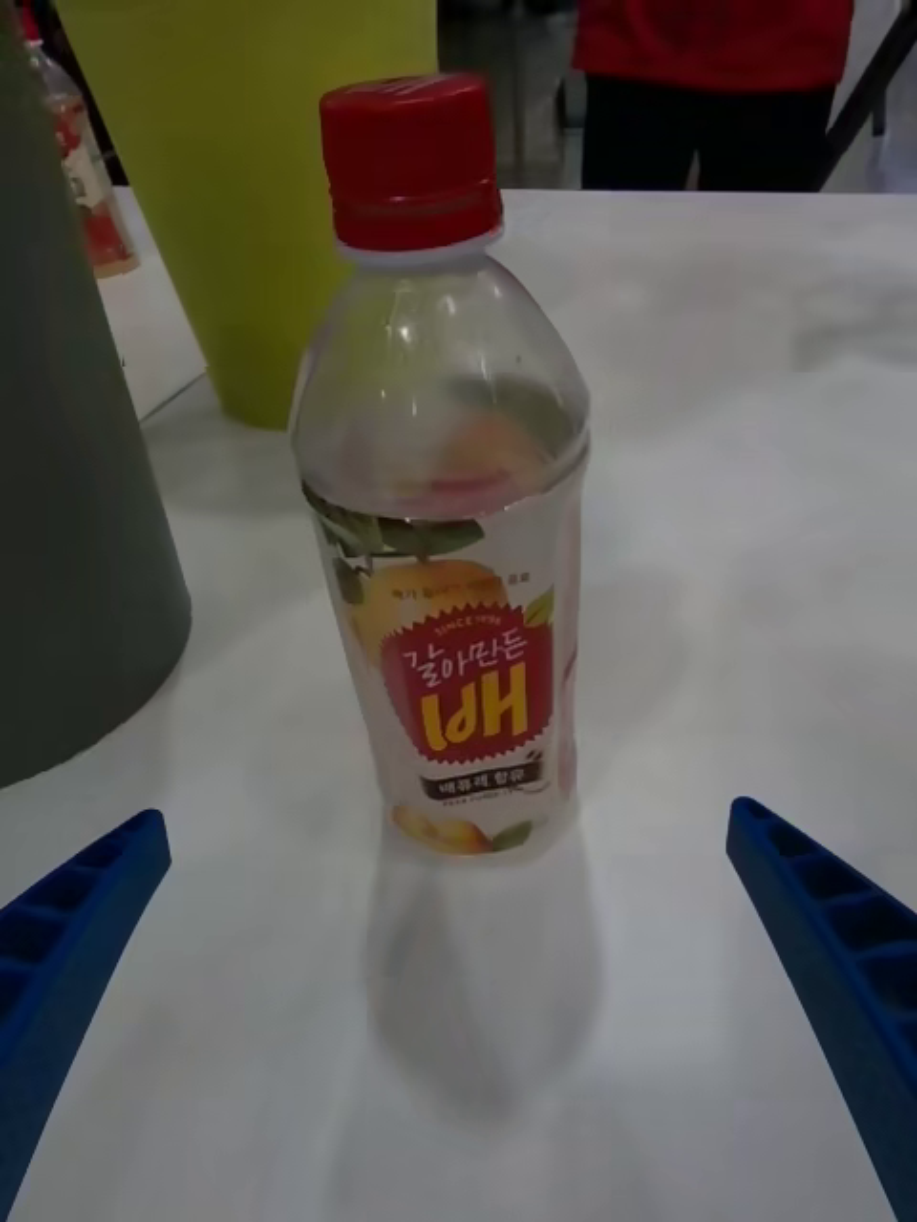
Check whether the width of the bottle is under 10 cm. yes
